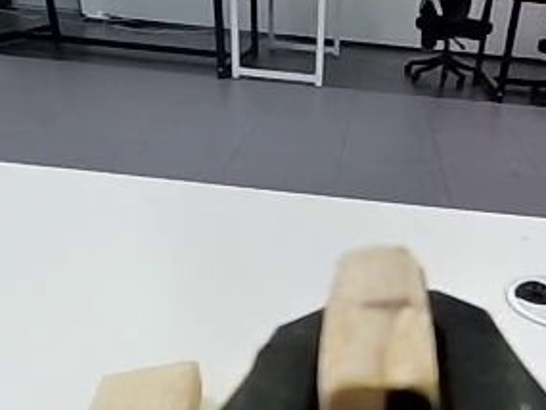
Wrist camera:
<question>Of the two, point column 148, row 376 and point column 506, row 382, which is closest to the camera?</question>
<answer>Point column 506, row 382</answer>
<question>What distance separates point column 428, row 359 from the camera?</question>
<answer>Approximately 6.1 cm</answer>
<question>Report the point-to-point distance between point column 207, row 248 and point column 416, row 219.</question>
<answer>Approximately 15.0 cm</answer>
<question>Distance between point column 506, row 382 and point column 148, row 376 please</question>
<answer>Approximately 19.2 cm</answer>
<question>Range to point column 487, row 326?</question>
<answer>Approximately 7.1 cm</answer>
